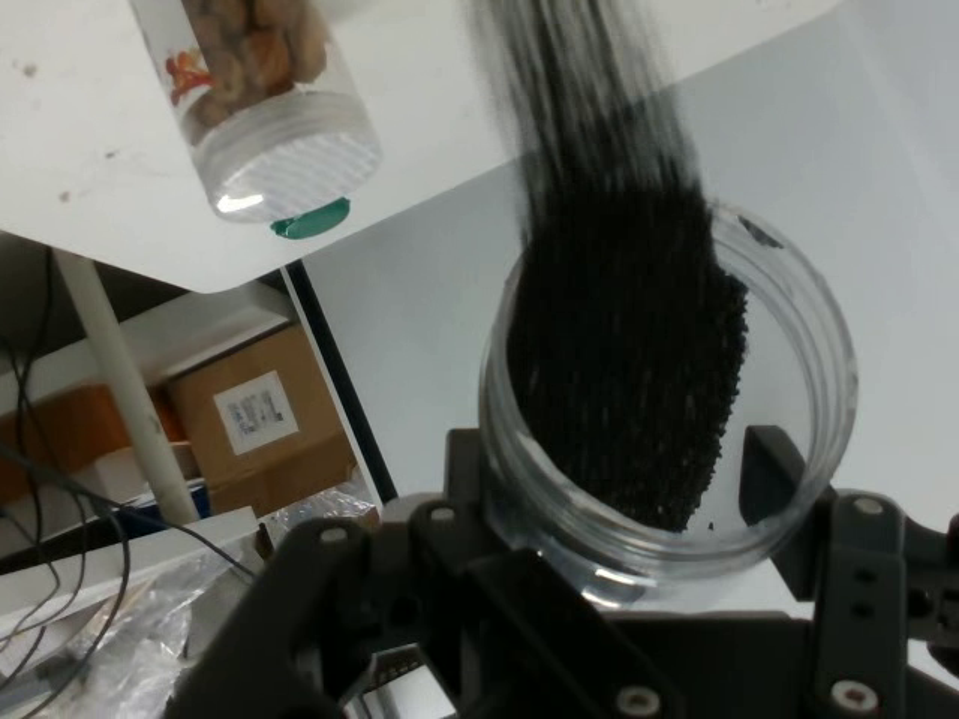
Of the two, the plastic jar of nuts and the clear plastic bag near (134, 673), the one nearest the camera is the plastic jar of nuts.
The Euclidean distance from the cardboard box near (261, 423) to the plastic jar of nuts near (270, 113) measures 102.9 cm.
